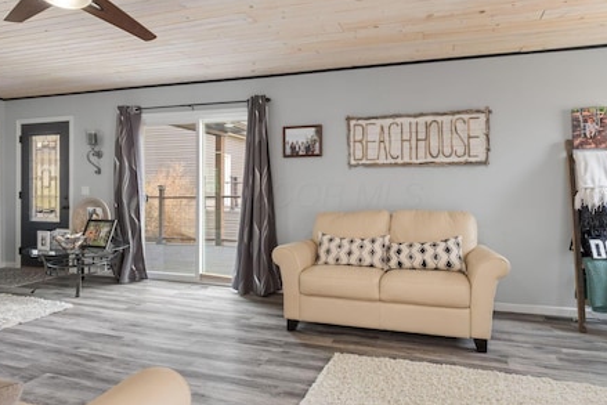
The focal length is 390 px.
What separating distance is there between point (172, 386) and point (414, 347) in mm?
2245

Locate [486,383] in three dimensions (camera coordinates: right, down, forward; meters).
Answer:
(1.10, 1.08, 2.24)

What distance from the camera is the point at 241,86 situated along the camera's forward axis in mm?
4617

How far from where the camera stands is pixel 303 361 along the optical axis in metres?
2.66

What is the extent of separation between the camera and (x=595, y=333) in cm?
298

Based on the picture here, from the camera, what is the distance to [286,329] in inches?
129

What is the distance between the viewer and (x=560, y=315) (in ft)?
11.2

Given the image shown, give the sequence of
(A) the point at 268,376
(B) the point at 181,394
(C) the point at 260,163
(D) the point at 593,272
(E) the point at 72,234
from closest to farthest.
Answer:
(B) the point at 181,394 < (A) the point at 268,376 < (D) the point at 593,272 < (C) the point at 260,163 < (E) the point at 72,234

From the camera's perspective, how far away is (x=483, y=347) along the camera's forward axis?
107 inches

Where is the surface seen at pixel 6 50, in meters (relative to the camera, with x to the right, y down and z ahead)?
(-2.79, -1.45, 3.87)

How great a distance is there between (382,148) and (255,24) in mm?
1746

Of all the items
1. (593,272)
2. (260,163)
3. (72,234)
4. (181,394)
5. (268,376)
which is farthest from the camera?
(72,234)

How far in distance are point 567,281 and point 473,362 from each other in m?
1.60

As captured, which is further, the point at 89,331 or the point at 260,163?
the point at 260,163

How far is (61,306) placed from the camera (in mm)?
4001

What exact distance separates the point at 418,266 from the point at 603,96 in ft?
7.57

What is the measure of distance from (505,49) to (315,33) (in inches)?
70.3

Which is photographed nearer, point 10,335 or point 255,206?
point 10,335

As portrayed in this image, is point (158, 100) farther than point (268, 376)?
Yes

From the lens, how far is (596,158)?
3117mm

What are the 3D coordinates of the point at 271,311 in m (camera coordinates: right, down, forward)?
(-0.29, 1.05, 3.80)

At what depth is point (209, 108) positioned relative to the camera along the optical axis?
478 centimetres

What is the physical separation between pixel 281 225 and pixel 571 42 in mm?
3367
